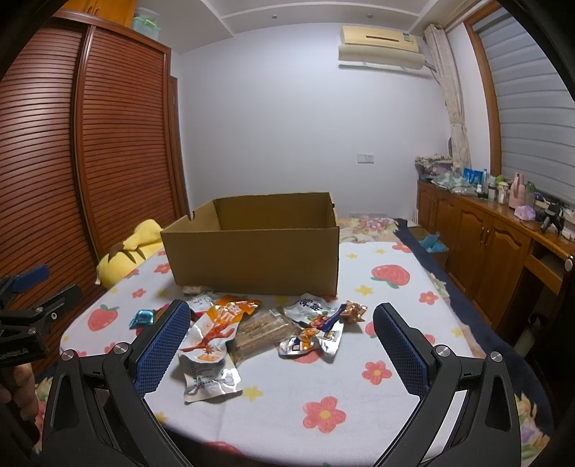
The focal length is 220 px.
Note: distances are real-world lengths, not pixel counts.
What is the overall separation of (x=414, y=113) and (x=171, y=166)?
2.280m

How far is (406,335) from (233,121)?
237.7 cm

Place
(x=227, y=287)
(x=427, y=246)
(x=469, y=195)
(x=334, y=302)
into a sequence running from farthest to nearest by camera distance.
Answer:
(x=427, y=246) → (x=469, y=195) → (x=227, y=287) → (x=334, y=302)

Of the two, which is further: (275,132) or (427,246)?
(275,132)

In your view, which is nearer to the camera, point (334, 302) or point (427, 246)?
point (334, 302)

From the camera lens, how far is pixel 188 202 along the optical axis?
7.981 feet

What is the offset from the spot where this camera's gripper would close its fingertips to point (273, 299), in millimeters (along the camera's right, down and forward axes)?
(-14, 67, 231)

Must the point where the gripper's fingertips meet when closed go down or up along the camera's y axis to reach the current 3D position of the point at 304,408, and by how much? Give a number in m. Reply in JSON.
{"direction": "down", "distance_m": 0.141}

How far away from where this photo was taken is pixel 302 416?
0.170 m

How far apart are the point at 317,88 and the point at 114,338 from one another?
232.2cm

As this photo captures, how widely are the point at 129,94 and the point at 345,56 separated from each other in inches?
73.33

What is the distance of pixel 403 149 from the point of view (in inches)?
74.05

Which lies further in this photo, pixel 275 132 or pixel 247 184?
pixel 247 184

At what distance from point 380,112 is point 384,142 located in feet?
1.018

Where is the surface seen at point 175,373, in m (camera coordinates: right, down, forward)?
(-0.136, 0.174, 0.221)

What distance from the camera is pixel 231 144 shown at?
212.4 cm

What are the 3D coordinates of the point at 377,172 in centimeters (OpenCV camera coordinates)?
(97.4, -66.5, 202.3)

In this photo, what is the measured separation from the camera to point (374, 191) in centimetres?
210.8

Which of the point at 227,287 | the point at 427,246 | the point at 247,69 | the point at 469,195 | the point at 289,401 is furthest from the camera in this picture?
the point at 247,69

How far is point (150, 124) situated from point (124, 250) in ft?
2.698

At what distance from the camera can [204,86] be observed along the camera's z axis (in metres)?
1.896

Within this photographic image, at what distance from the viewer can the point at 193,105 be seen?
1993 mm

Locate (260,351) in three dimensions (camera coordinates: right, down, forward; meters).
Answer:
(-0.028, 0.147, 0.259)

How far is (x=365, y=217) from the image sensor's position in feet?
7.323

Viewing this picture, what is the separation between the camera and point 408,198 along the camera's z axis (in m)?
2.067

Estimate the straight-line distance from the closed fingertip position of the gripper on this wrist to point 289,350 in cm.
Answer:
16.1

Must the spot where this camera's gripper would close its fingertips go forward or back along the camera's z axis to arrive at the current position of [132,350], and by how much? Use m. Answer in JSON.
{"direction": "back", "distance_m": 0.070}
